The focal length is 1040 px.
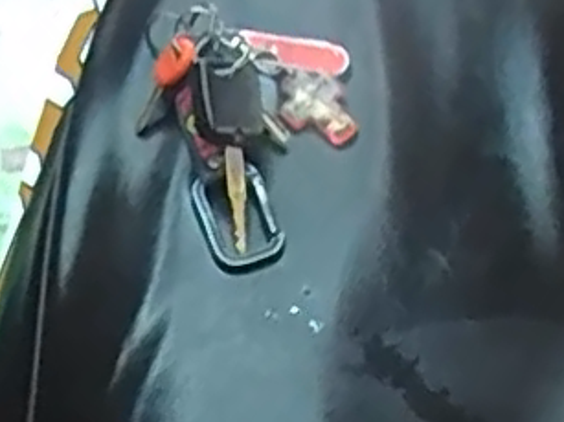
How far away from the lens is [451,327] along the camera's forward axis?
0.44 m

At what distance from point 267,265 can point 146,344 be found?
0.07 metres

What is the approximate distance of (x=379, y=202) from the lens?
0.48 meters

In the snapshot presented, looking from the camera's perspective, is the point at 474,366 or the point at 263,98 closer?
the point at 474,366

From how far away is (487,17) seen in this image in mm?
524

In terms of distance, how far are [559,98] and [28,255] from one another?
272mm

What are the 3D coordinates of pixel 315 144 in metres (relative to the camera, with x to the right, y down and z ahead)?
(0.015, -0.031, 0.493)

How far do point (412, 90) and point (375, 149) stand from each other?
4.0 centimetres

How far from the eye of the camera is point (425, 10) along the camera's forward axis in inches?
20.90

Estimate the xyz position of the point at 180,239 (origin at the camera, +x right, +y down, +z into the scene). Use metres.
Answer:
(-0.046, 0.013, 0.473)

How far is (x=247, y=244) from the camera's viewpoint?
18.18 inches

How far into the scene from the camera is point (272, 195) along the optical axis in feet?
1.56

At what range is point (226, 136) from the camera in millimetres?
466

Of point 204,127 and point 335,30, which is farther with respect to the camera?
point 335,30

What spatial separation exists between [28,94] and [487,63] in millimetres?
1471

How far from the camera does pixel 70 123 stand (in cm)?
52.7

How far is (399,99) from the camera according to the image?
50.8 centimetres

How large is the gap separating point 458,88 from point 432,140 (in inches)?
1.18

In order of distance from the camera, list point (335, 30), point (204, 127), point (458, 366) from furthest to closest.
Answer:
point (335, 30) → point (204, 127) → point (458, 366)

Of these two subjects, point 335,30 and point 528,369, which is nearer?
point 528,369

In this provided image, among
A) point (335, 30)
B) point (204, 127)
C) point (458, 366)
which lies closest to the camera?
point (458, 366)

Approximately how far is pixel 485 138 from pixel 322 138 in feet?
0.25

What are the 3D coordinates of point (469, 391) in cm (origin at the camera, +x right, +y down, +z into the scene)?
(7.5, 7.3, 42.3)
